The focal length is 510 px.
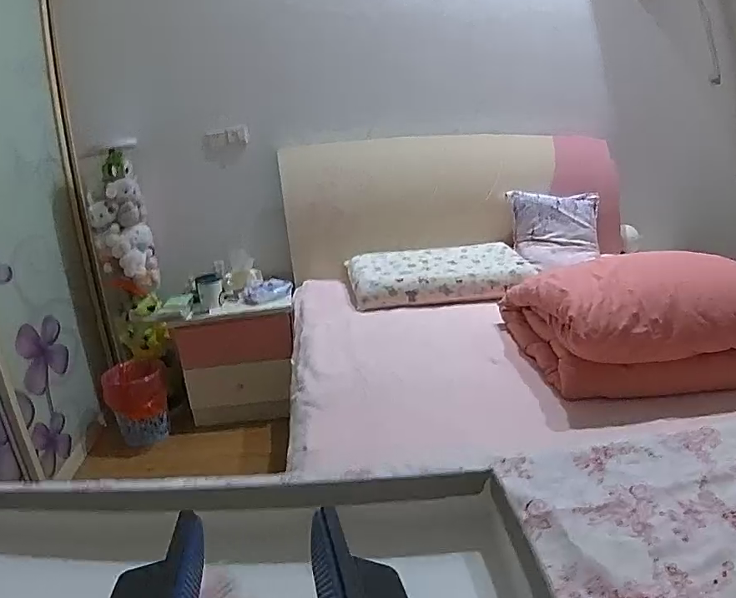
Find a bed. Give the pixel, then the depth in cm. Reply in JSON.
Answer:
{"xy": [426, 371], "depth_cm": 124.7}

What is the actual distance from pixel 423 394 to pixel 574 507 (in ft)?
2.839

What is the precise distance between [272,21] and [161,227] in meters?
1.021

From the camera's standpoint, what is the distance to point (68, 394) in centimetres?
169.2

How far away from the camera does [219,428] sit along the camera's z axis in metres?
1.897

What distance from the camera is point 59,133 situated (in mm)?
1851

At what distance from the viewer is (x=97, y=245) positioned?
1.871m

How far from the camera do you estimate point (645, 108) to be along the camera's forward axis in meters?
2.160

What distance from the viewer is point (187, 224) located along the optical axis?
2.079 meters

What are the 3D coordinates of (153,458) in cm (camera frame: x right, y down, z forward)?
(-77.7, 57.1, 169.8)

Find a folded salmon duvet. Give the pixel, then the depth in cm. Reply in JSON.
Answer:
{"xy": [652, 321], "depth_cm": 99.2}

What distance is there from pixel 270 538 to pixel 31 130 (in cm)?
200.5

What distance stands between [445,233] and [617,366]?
1.192 m

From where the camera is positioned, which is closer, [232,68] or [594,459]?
[594,459]

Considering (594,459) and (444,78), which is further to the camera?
(444,78)

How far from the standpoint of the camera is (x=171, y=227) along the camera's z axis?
2.076 m

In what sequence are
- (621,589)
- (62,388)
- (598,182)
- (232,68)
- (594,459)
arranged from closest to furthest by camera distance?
1. (621,589)
2. (594,459)
3. (62,388)
4. (232,68)
5. (598,182)

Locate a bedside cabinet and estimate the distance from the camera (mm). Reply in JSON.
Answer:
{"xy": [239, 354], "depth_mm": 1852}

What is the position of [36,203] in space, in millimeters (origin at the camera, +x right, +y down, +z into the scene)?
(-1208, -416, 1634)

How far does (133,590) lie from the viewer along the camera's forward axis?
0.075 meters
